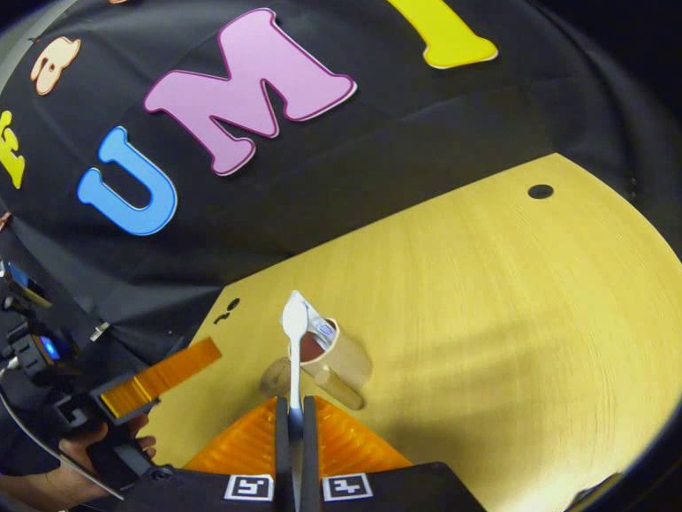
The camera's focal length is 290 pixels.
Query: How far does the toothbrush at (296, 331) lie from the point of view of this shot?
A: 316mm
B: 151mm
C: 72mm
D: 662mm
Result: B
Query: Is the spot at (181, 118) further away from the camera than the cup at (343, 362)?
A: Yes
B: No
Result: A
Query: Relative to the camera, is the spot at (186, 477) nearer than the desktop at (503, 304)?
A: Yes
B: No
Result: A
Query: Along the viewing direction, how far away is the spot at (111, 116)?
A: 434mm
B: 903mm
C: 208mm
D: 100mm
Result: A
Query: Work out how far the toothbrush at (296, 331) is from the cup at (343, 362).
A: 126mm
B: 180mm
Result: B
Query: State how much farther from the camera the spot at (234, 229) is than the spot at (416, 383).
A: 218mm
B: 114mm
C: 414mm
D: 787mm
Result: C
Query: which of the spot at (368, 186) and the spot at (489, 323) does the camera see from farther away
A: the spot at (368, 186)
B: the spot at (489, 323)
Result: A
